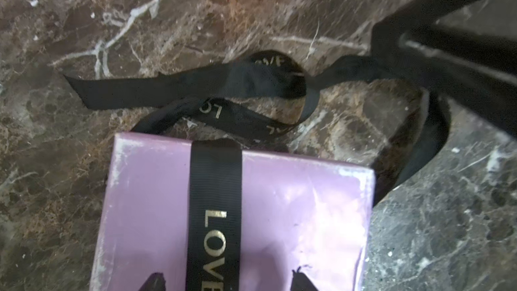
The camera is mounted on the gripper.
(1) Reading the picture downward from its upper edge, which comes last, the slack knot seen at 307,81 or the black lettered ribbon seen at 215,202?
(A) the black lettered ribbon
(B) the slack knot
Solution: A
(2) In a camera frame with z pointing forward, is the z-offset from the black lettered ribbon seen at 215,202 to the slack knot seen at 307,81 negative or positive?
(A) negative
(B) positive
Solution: B
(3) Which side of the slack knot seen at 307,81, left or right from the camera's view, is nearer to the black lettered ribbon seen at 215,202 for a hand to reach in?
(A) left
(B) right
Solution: A
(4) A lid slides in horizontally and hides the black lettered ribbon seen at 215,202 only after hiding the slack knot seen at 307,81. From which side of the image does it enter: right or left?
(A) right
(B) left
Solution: A
